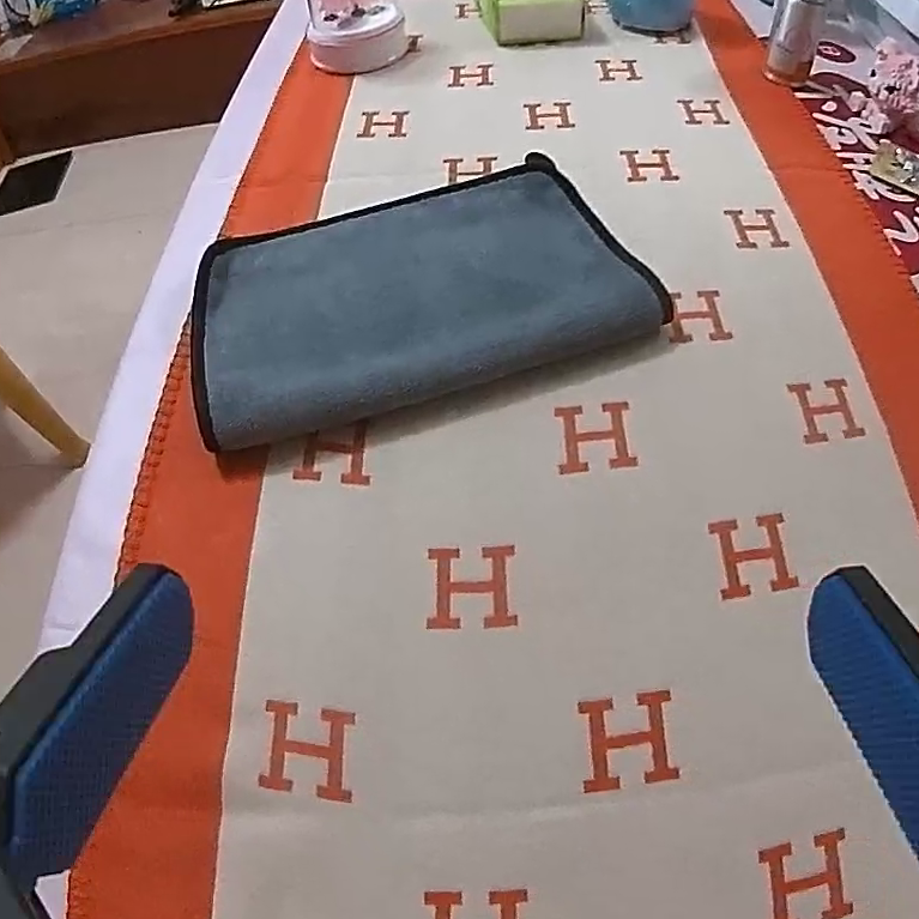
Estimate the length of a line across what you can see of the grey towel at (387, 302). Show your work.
Physical size ≈ 28.8 cm
Endpoints: (194, 356), (614, 240)
Size in the image = √((614 - 194)² + (356 - 240)²) = 436 px
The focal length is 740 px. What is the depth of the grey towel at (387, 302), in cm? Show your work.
Depth = focal length · physical size / size in the image = 740 · 28.8 / 436 = 48.9 cm
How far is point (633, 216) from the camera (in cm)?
54.4
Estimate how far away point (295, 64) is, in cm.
72.8
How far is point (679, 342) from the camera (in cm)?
46.1
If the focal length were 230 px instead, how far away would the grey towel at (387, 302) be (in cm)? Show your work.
Depth = focal length · physical size / size in the image = 230 · 28.8 / 436 = 15.2 cm
